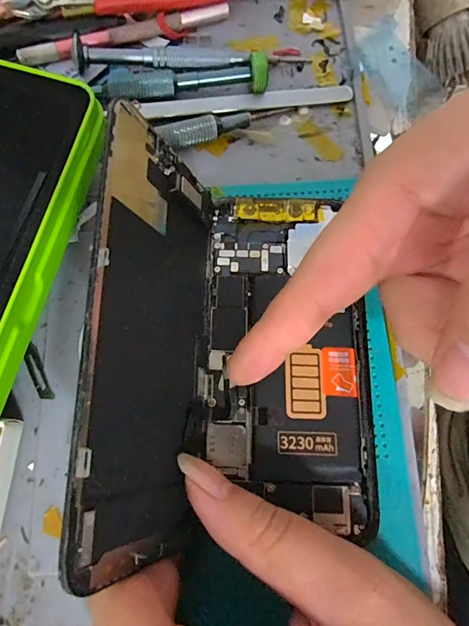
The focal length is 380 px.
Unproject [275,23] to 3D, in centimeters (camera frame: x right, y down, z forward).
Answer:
(2.2, -16.4, 22.9)

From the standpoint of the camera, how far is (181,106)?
0.20 metres

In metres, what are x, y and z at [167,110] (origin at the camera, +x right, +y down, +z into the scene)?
(-0.035, -0.103, 0.199)

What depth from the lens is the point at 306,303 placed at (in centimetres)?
12.9

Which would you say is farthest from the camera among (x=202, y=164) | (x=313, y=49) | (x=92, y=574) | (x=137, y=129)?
(x=313, y=49)

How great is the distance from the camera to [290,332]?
0.439ft

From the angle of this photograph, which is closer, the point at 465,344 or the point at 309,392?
the point at 465,344

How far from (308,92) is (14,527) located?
253 millimetres

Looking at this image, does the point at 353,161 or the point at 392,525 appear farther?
the point at 353,161

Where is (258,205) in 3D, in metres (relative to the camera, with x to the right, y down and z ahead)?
(0.010, -0.050, 0.184)

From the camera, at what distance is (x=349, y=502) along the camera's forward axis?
15.1 cm

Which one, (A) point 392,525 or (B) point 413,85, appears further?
(B) point 413,85

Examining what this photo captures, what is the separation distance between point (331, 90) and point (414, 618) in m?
0.23

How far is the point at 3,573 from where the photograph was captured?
140mm

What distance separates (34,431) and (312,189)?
6.81 inches

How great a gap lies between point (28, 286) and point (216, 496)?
0.342 ft

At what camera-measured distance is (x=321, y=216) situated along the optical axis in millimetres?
185

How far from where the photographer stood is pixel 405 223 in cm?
11.9

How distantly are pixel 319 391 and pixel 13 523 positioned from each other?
13.9cm

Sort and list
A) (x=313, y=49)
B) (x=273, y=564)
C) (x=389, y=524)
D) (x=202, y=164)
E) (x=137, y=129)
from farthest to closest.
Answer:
(x=313, y=49) → (x=202, y=164) → (x=389, y=524) → (x=137, y=129) → (x=273, y=564)

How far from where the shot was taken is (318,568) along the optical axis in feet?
0.36

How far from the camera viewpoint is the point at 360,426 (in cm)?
15.9

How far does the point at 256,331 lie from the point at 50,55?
187 mm
